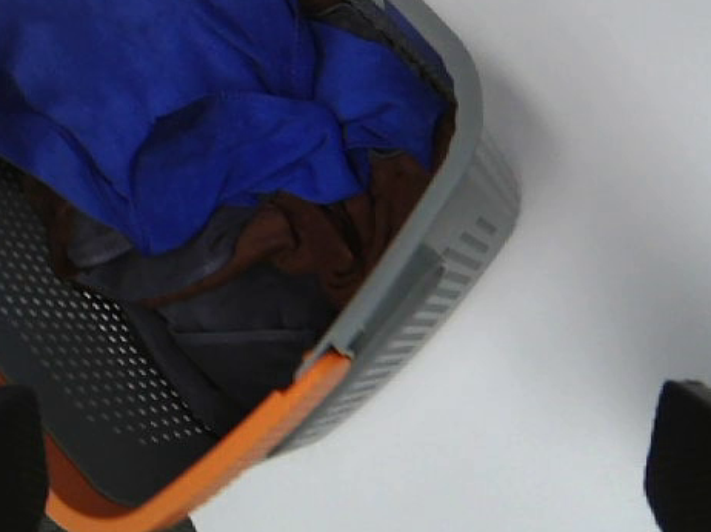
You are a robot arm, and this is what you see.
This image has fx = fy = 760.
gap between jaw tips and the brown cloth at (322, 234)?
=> 337 mm.
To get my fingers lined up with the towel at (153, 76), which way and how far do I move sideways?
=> Left by 120 mm.
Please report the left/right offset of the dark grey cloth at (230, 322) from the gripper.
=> Left by 65 mm.
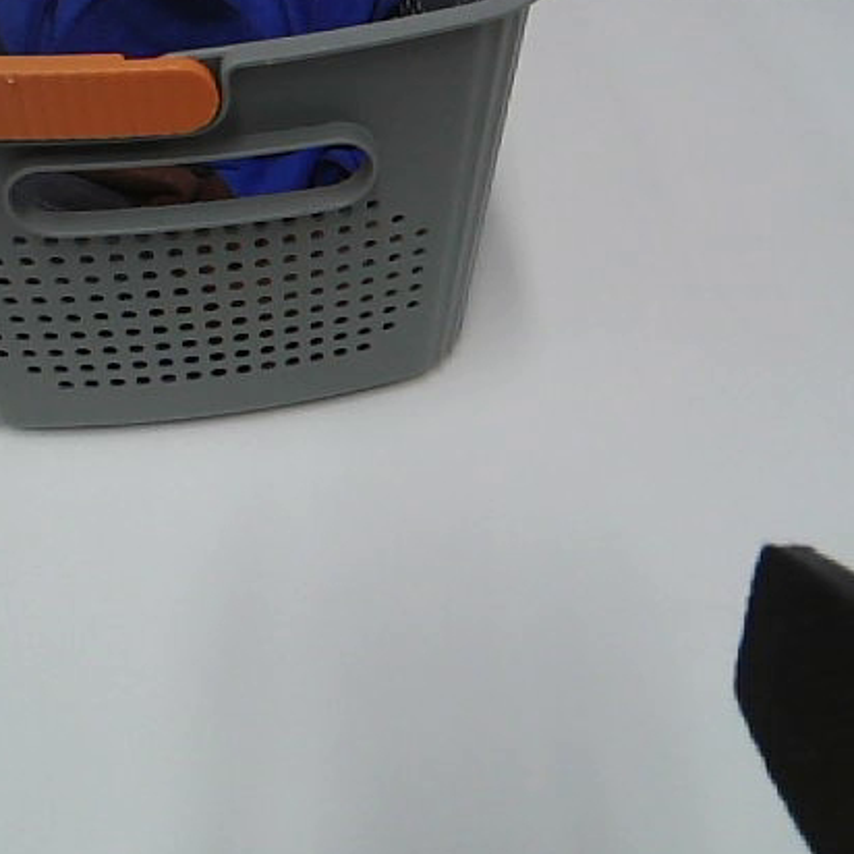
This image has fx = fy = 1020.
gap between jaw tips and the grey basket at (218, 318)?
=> 278 mm.
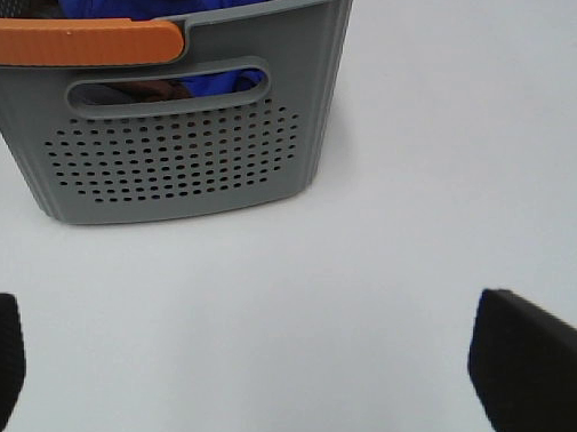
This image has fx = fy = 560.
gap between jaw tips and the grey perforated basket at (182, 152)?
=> 269 mm.
